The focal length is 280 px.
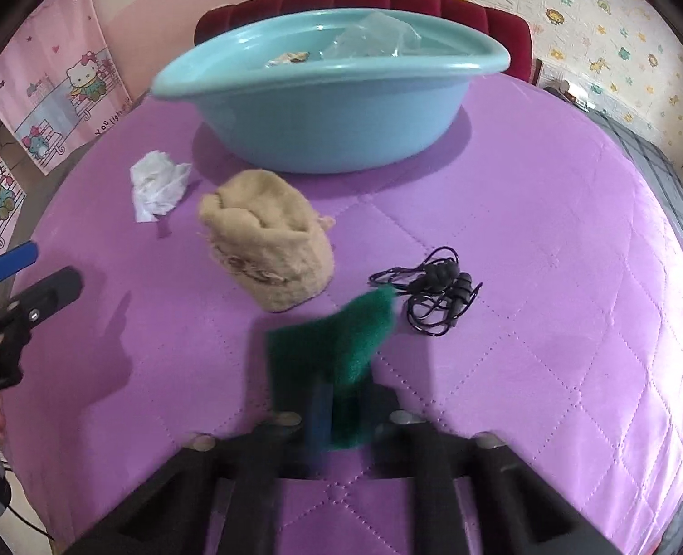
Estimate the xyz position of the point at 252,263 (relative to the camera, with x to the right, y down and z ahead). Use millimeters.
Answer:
(-36, -6, 111)

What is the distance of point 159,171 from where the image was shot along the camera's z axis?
156 mm

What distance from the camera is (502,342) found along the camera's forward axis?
0.124 m

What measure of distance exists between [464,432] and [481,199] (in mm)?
148

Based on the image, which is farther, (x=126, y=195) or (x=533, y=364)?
(x=126, y=195)

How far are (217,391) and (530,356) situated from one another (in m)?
0.164

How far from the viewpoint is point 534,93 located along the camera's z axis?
27.1cm

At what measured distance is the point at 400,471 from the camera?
0.064 metres

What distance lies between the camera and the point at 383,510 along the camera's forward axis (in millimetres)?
93

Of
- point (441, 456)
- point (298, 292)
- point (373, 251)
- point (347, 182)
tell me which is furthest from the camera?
point (347, 182)

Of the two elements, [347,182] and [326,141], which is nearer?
[326,141]

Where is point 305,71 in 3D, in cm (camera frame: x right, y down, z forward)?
(-1.4, -8.0, 8.6)

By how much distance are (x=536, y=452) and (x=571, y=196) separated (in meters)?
0.199

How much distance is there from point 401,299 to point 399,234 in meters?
0.042

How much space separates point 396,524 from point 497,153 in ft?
0.876

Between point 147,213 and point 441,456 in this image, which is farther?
point 147,213

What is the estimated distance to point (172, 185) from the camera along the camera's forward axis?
0.558 ft

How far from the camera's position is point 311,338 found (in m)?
0.128

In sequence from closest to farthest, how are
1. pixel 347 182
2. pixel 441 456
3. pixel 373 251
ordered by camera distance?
pixel 441 456, pixel 373 251, pixel 347 182

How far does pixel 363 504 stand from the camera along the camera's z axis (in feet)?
0.311

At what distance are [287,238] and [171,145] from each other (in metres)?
0.245

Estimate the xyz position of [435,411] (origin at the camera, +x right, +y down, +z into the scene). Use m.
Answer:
(0.043, 0.061, 0.113)

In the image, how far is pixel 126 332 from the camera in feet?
0.463
